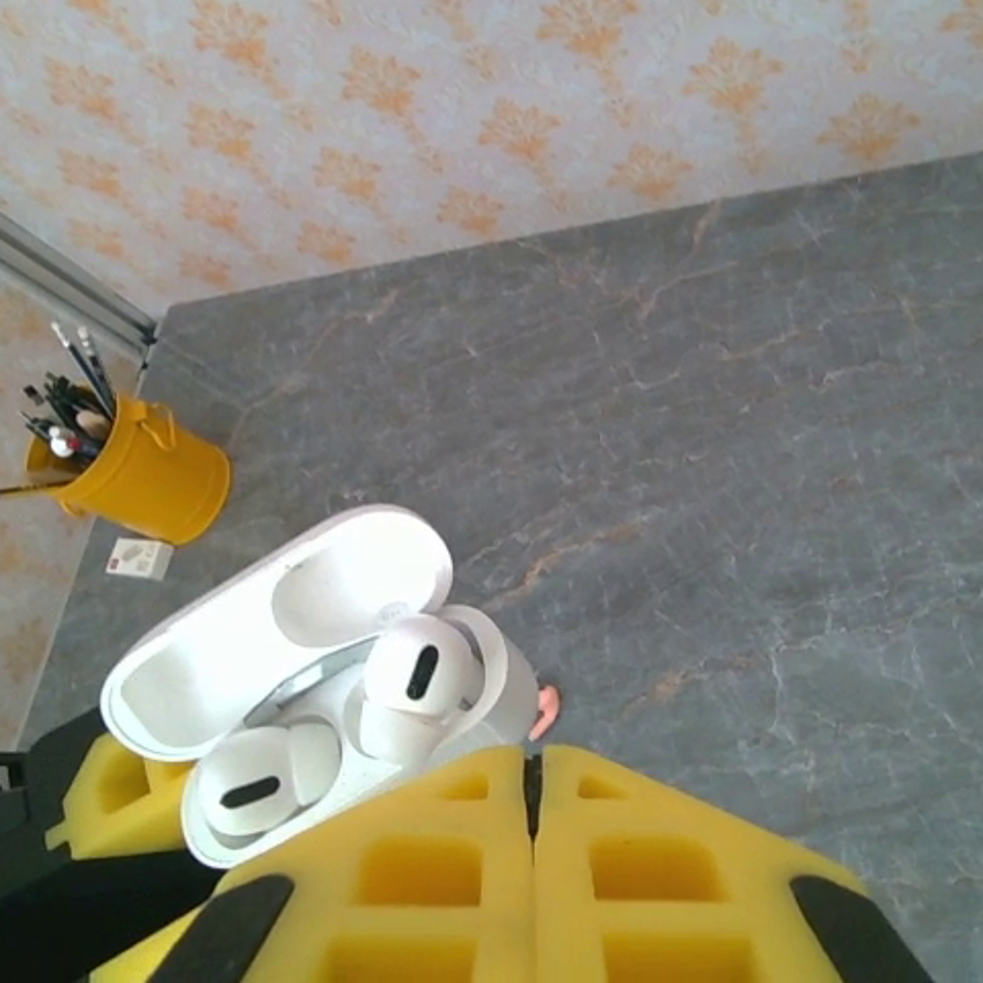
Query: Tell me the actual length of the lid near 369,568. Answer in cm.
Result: 6 cm.
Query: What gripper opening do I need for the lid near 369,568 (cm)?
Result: 2 cm.
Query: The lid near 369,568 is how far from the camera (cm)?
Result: 13 cm.
